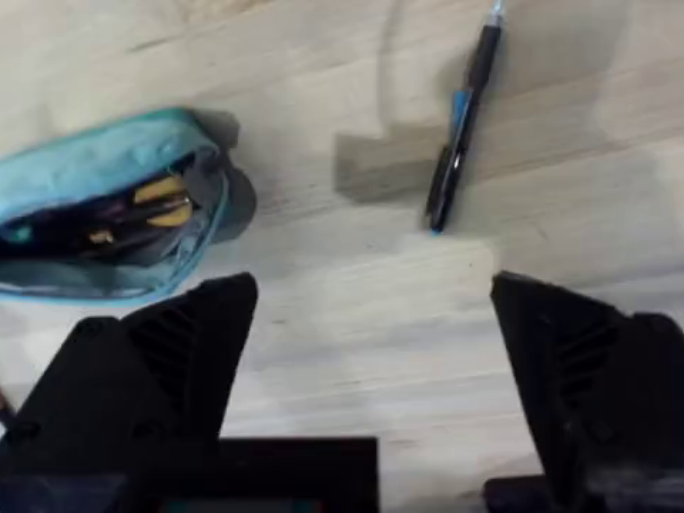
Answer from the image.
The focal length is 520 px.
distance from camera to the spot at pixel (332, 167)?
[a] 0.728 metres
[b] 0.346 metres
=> b
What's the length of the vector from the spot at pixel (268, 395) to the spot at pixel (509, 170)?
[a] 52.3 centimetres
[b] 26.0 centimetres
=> b
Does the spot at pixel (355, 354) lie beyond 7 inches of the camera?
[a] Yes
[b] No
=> a
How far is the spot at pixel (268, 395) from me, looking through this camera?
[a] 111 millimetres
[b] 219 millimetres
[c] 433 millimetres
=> c
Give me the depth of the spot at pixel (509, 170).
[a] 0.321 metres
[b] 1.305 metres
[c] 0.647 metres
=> a
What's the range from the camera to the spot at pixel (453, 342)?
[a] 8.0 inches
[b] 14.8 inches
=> b
